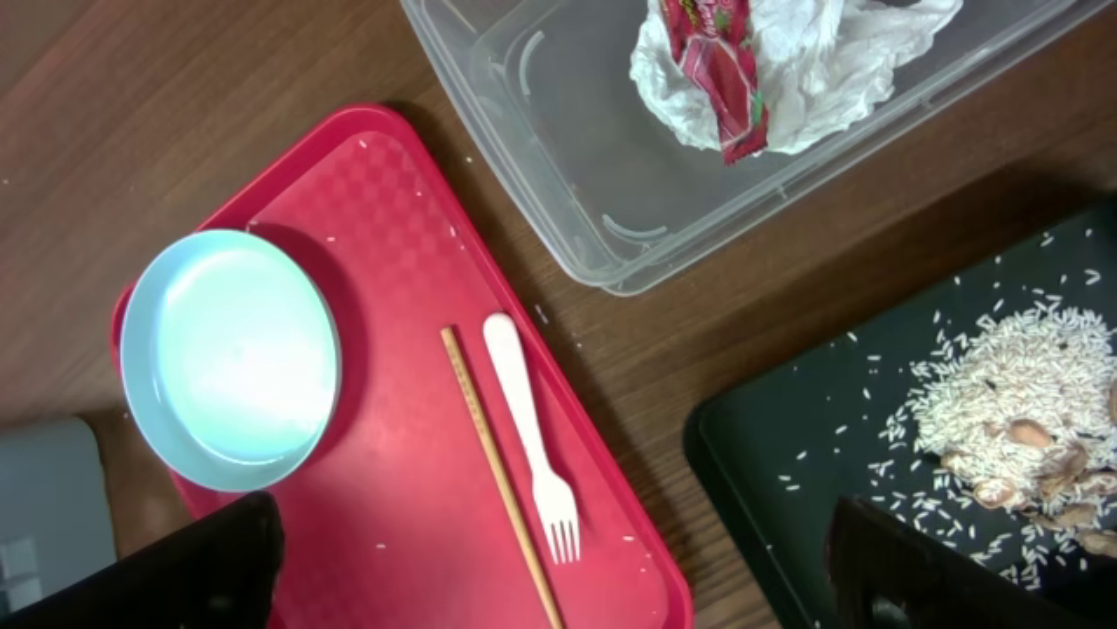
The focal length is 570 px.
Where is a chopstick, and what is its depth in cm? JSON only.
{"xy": [447, 331], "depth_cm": 37.2}
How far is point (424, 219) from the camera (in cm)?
37.8
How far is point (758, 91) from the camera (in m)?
0.284
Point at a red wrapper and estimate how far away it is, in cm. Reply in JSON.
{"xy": [723, 63], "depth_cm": 29.0}
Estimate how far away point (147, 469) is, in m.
0.443
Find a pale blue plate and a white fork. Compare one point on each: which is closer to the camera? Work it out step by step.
Pale blue plate: pixel (231, 360), depth ≈ 41.6 cm
White fork: pixel (555, 505), depth ≈ 35.7 cm
Depths: 35.7 < 41.6
Answer: white fork
